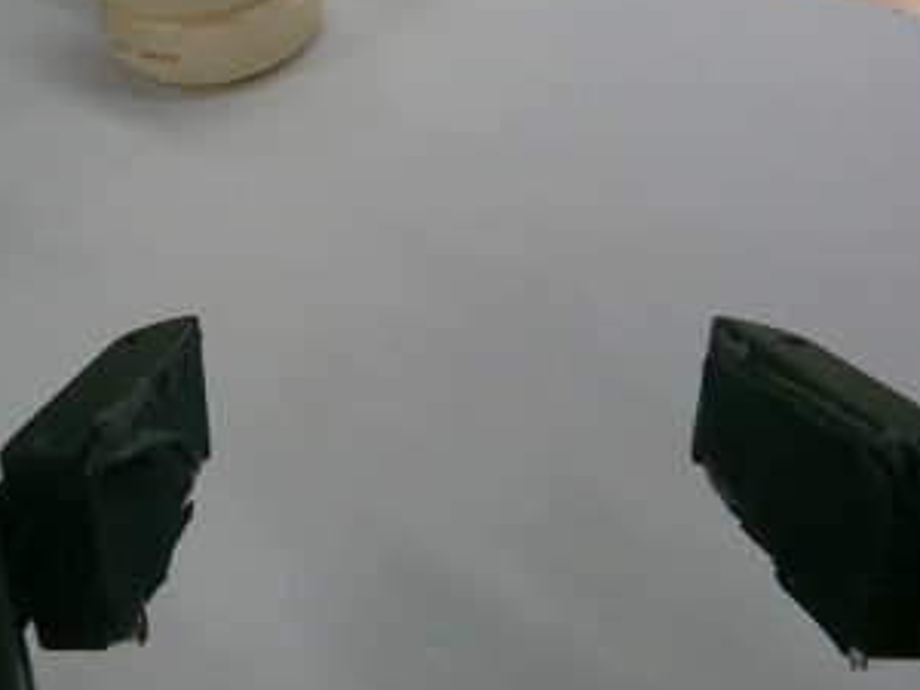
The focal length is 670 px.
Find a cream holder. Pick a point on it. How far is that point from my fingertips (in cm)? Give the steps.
Where the fingertips would meet: pixel (440, 379), depth: about 11.2 cm
Cream holder: pixel (207, 19), depth: about 26.8 cm
Ahead = object depth - fingertip depth = 26.8 - 11.2 = 15.6 cm
Right of the fingertips: about -8.2 cm
Down from the fingertips: about -13.4 cm
Distance = sqrt(ahead^2 + right^2 + down^2) = sqrt(15.6^2 + (-8.2)^2 + (-13.4)^2) = 22.1 cm
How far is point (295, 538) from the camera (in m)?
0.172
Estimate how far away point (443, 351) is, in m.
0.203
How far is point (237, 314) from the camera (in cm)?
21.8
